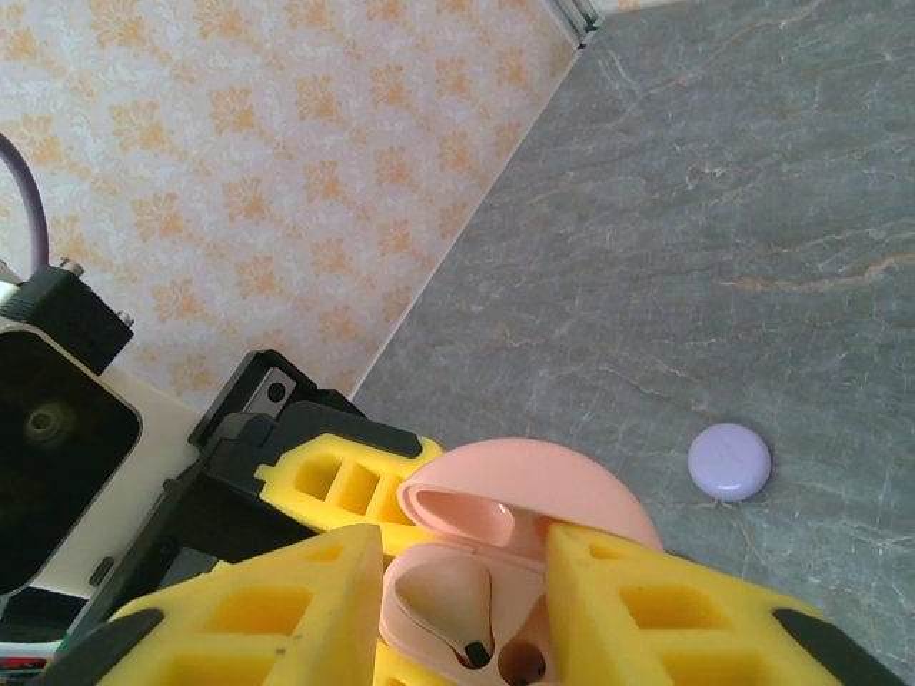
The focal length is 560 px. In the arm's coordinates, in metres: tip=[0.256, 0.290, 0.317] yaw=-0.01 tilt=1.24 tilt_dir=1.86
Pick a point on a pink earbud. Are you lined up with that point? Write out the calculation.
Pink earbud: pixel (446, 602)
Spot straight below the gripper: (487, 556)
Error right in the picture ~ -0.007 m
Error up in the picture ~ -0.007 m
Picture right, in the arm's axes = (cos(yaw), sin(yaw)) = (cos(-0.01), sin(-0.01)) = (1.000, -0.010)
Picture up, in the arm's axes = (-sin(yaw), cos(yaw)) = (0.010, 1.000)
Move = error right * picture right + error up * picture up = -0.007 * (1.000, -0.010) + (-0.007) * (0.010, 1.000) = (-0.007, -0.007) m
Goal = tip + move = (0.256, 0.290) + (-0.007, -0.007) = (0.249, 0.283) m
Length of the move = sqrt((-0.007)**2 + (-0.007)**2) = 0.010 m
Lined up (within 0.02 m)? 0.010 < 0.02, so yes
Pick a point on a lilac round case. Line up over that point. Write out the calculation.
Lilac round case: pixel (728, 460)
Spot straight below the gripper: (487, 556)
Error right in the picture ~ -0.022 m, ignoring height (the point only appears right of the landing spot because of the viewpoint)
Error up in the picture ~ 0.126 m
Picture right, in the arm's axes = (cos(yaw), sin(yaw)) = (cos(-0.01), sin(-0.01)) = (1.000, -0.010)
Picture up, in the arm's axes = (-sin(yaw), cos(yaw)) = (0.010, 1.000)
Move = error right * picture right + error up * picture up = -0.022 * (1.000, -0.010) + 0.126 * (0.010, 1.000) = (-0.021, 0.126) m
Goal = tip + move = (0.256, 0.290) + (-0.021, 0.126) = (0.235, 0.416) m
Length of the move = sqrt((-0.021)**2 + 0.126**2) = 0.128 m
Lined up to begin with (within 0.02 m)? 0.128 >= 0.02, so no
